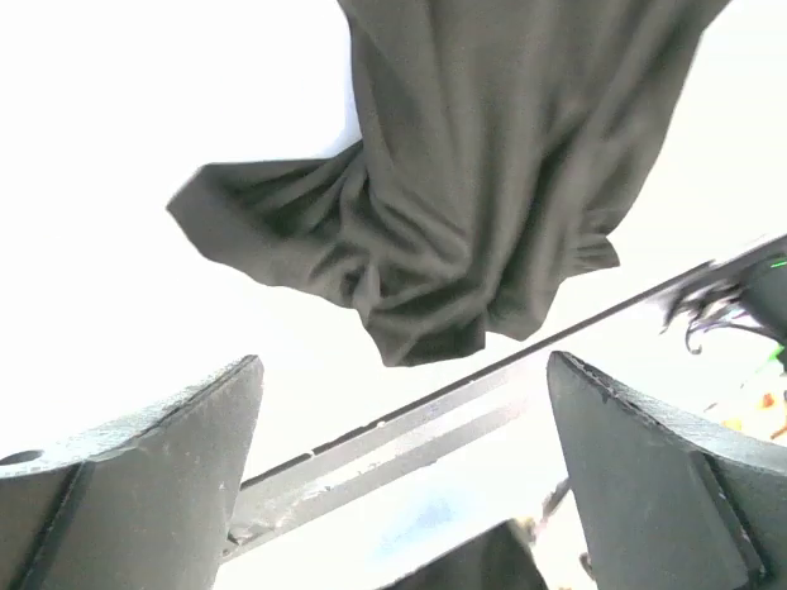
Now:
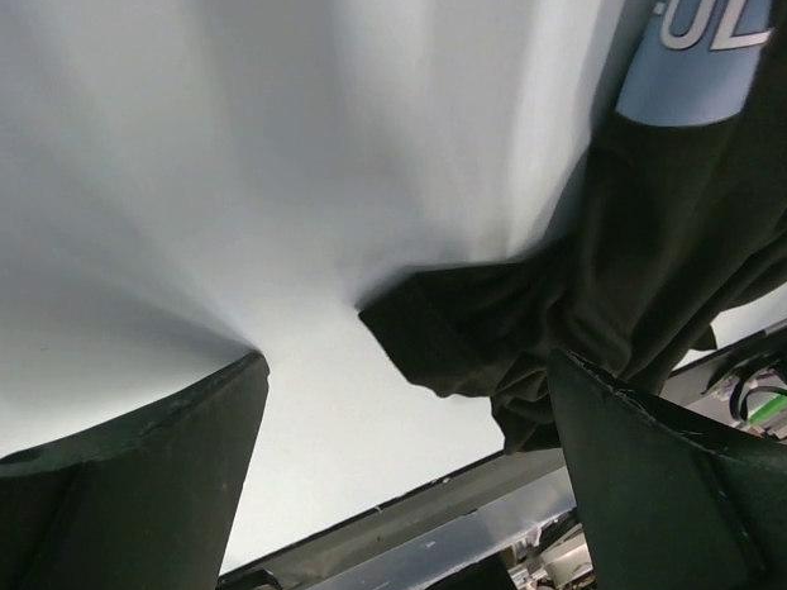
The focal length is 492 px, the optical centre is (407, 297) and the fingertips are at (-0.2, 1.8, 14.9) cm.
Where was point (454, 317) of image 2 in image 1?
[260, 209]
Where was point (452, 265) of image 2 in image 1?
[246, 159]
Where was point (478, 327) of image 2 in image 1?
[289, 220]
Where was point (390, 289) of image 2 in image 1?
[188, 181]
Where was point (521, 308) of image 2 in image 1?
[327, 200]
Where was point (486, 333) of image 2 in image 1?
[295, 225]
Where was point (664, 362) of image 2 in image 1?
[526, 259]
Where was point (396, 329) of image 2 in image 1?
[198, 217]
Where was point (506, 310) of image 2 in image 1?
[314, 203]
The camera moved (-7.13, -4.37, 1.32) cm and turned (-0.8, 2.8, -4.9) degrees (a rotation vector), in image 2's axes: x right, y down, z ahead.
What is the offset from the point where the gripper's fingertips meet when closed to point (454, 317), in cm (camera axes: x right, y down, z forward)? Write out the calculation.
Same point in image 1: (260, 209)
Lens distortion: small
Corrected for the turn = (260, 209) rotated by (0.8, -2.8, 4.9) degrees = (242, 187)
Parallax in x = 242 - 454 = -212 px
Pixels from centre = 242 - 407 = -165 px
Depth = (focal length * move right - pixels from centre * move ahead) / parallax = (492 * (-7.13) - (-165) * 1.32) / (-212) = (-3507.96 - (-217.8)) / (-212) = -3290.16 / (-212) = 15.5 cm
Right of the camera = (x - centre x) * depth / focal length = (454 - 407) * 15.5 / 492 = 1.5 cm
Down from the camera = (y - centre y) * depth / focal length = (317 - 297) * 15.5 / 492 = 0.6 cm
From the fingertips = (right, down, depth) - fingertips = (1.5, 0.6, 15.5) - (-0.2, 1.8, 14.9) = (1.7, -1.2, 0.6) cm
Between the fingers? maybe
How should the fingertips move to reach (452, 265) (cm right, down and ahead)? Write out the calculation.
Same point in image 1: (246, 159)
Lens distortion: small
Corrected for the turn = (246, 159) rotated by (0.8, -2.8, 4.9) degrees = (231, 135)
Parallax in x = 231 - 452 = -221 px
Pixels from centre = 231 - 407 = -176 px
Depth = (focal length * move right - pixels from centre * move ahead) / parallax = (492 * (-7.13) - (-176) * 1.32) / (-221) = (-3507.96 - (-232.32)) / (-221) = -3275.64 / (-221) = 14.8 cm
Right of the camera = (x - centre x) * depth / focal length = (452 - 407) * 14.8 / 492 = 1.4 cm
Down from the camera = (y - centre y) * depth / focal length = (265 - 297) * 14.8 / 492 = -1.0 cm
From the fingertips = (right, down, depth) - fingertips = (1.4, -1.0, 14.8) - (-0.2, 1.8, 14.9) = (1.6, -2.8, -0.1) cm
Between the fingers? no
